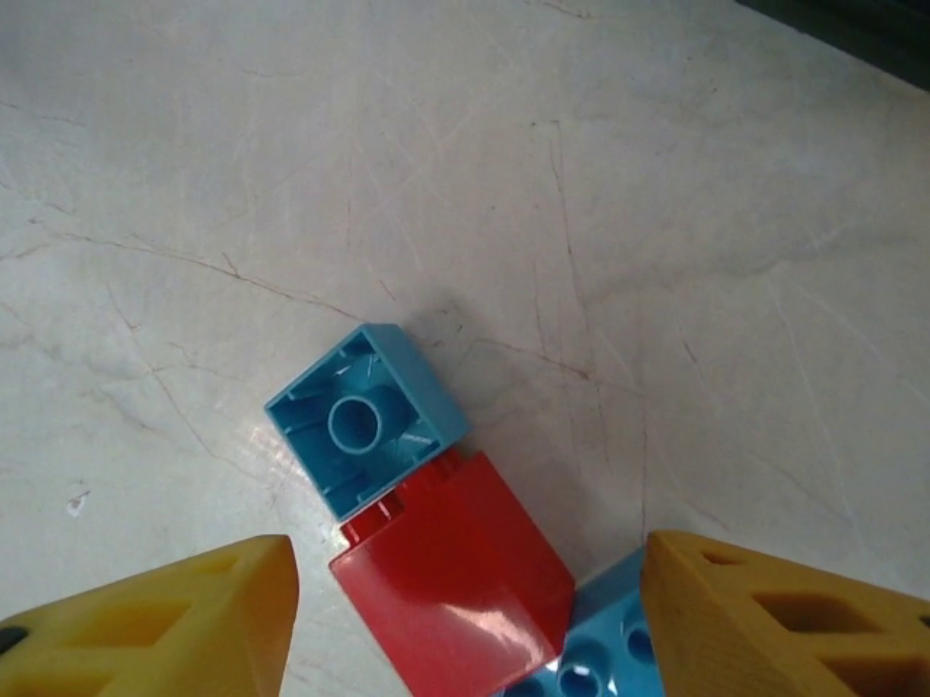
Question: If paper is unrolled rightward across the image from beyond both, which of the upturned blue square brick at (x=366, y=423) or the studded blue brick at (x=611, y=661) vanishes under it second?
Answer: The studded blue brick

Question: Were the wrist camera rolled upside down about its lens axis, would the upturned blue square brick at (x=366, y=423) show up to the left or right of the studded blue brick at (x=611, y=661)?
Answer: Right

